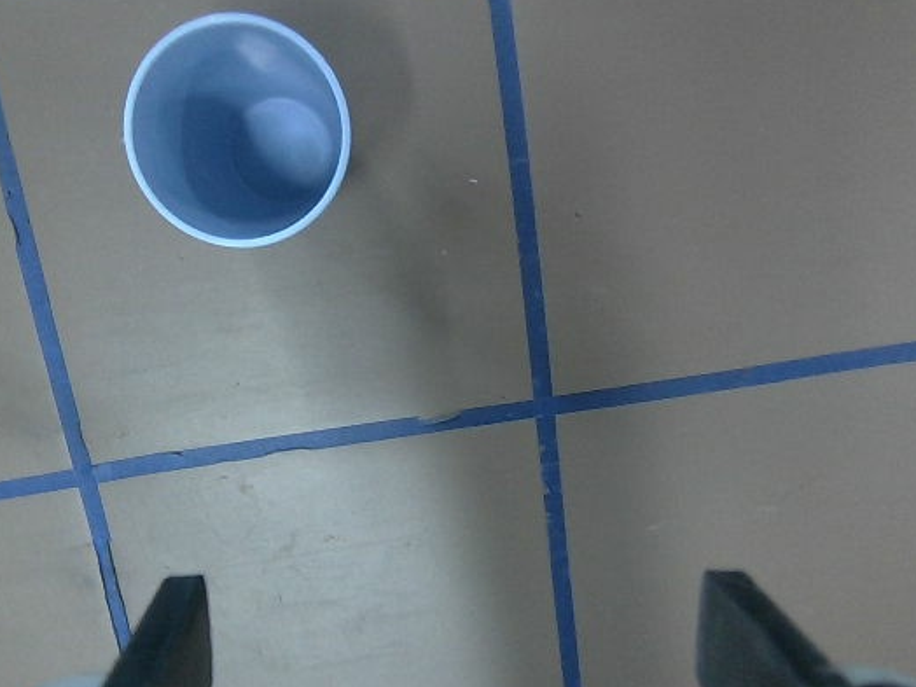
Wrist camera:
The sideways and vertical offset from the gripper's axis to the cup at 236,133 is 9.0 cm left and 11.1 cm up.
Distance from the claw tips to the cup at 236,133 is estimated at 28.7 cm.
